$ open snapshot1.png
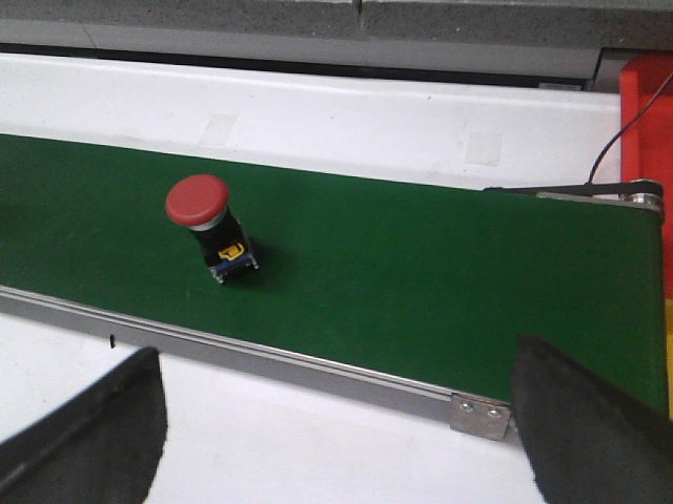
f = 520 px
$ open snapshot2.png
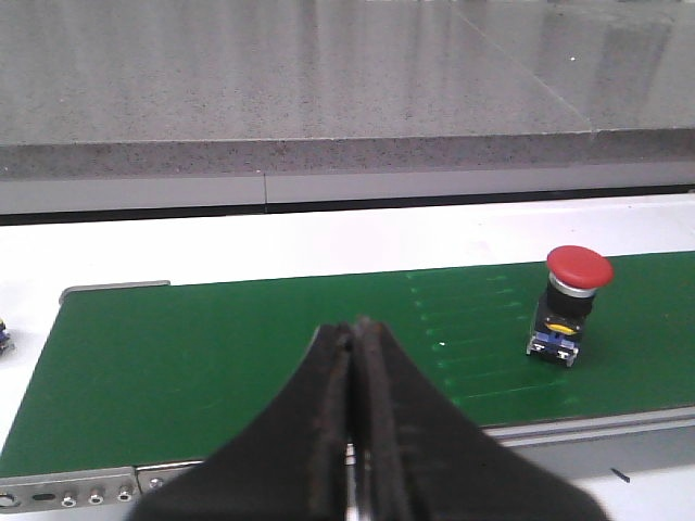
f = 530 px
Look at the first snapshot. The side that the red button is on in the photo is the left.
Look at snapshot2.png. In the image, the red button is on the right.
